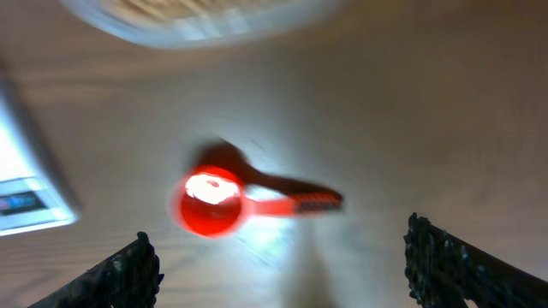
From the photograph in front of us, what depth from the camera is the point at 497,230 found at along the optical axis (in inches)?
10.94

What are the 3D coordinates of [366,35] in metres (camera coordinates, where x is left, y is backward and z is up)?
(-0.074, -0.213, 0.090)

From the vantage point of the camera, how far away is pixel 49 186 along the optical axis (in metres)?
0.259

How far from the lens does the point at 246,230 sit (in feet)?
0.950

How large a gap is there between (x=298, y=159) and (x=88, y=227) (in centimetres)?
23.6

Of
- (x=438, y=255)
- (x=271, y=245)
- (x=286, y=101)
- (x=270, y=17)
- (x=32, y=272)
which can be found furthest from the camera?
(x=32, y=272)

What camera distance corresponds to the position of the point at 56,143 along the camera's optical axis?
25.8cm

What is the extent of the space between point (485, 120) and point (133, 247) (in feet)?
0.907

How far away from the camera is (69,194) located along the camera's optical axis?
0.917 ft

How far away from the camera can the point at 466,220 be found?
27.4 cm

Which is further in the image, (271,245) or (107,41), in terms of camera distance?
(271,245)

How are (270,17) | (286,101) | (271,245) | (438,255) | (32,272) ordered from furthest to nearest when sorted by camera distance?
1. (32,272)
2. (271,245)
3. (286,101)
4. (270,17)
5. (438,255)

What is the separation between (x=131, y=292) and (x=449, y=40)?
10.08 inches

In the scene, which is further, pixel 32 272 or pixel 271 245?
pixel 32 272

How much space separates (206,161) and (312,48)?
0.136 metres

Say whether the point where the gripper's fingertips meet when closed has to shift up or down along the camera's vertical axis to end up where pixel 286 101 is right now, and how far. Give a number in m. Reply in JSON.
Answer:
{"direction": "up", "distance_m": 0.078}

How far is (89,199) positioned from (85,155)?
5.1cm

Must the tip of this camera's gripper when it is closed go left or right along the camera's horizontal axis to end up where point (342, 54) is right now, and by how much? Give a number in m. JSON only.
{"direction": "right", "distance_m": 0.056}

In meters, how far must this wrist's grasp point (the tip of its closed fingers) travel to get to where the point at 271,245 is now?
0.212

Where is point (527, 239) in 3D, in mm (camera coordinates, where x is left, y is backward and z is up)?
(-260, -281, -88)

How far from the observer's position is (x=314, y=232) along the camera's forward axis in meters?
0.287

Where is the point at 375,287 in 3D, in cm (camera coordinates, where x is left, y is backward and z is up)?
(-11.8, -31.4, -15.4)

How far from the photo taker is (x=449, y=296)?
6.2cm

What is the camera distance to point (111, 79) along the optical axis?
0.234 meters

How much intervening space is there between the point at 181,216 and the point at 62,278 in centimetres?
20.4

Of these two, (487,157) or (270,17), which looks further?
(487,157)

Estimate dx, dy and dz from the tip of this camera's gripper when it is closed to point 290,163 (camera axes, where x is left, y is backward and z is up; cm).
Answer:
(-1.8, -16.3, 2.4)
